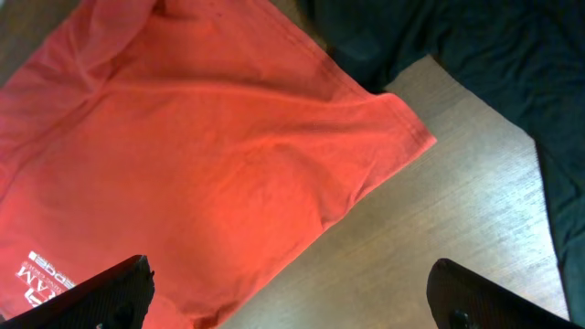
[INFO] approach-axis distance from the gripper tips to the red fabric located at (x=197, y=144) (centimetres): 25.5
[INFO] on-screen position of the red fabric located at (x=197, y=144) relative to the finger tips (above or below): above
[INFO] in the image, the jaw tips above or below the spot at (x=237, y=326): above
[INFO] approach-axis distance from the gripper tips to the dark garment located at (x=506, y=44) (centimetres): 21.8
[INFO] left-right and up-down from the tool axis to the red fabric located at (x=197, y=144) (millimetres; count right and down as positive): [-110, 54]
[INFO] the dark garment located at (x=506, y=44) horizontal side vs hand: right
